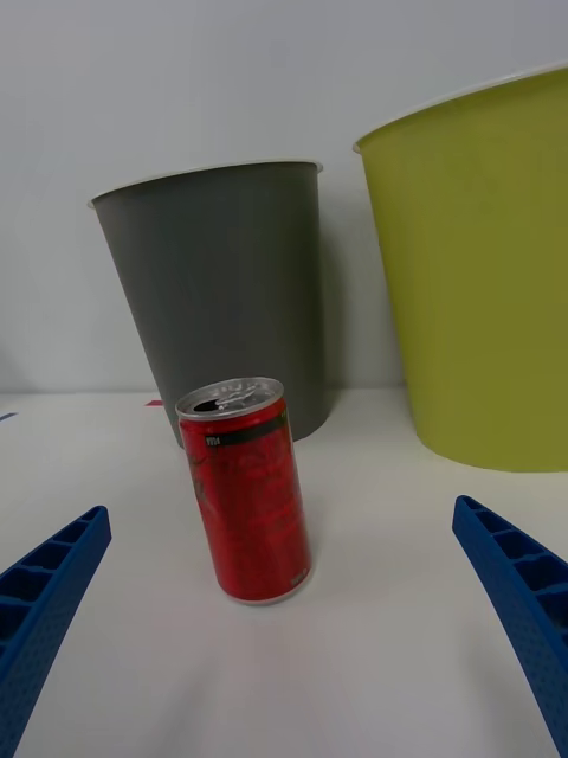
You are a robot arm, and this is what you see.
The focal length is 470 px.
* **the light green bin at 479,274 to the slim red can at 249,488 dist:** 0.182m
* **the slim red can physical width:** 0.050m
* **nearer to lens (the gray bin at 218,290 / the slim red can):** the slim red can
